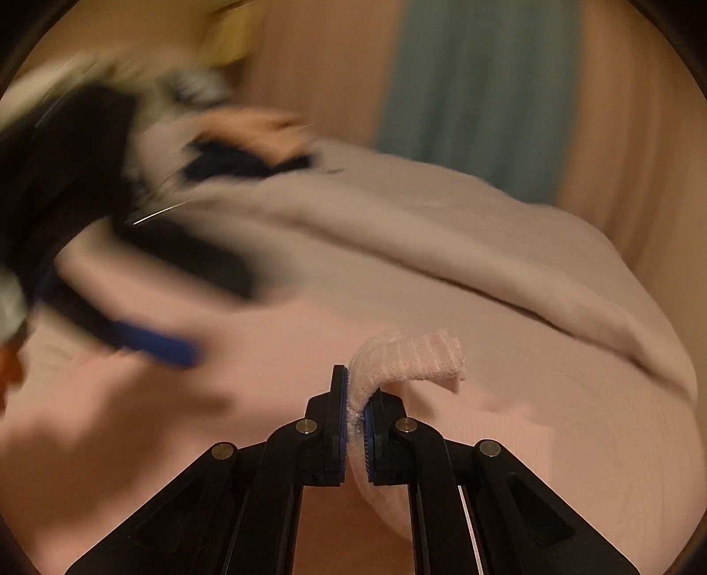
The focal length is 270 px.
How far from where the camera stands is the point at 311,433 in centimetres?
8.1

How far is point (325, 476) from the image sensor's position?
73 mm

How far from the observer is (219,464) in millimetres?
63

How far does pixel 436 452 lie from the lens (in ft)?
0.234

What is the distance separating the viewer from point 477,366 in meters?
0.307

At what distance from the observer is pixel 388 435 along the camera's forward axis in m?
0.085

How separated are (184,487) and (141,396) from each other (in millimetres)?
210

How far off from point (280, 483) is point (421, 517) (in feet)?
0.124

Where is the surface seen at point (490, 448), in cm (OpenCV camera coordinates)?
(4.4, 4.7, 7.0)

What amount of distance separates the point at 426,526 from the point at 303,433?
0.049 m

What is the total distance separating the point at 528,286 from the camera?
0.380m

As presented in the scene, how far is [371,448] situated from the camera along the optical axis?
0.265ft

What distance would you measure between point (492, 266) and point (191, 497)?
446 mm

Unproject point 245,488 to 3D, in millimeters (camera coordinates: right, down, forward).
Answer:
(-33, 57, 65)
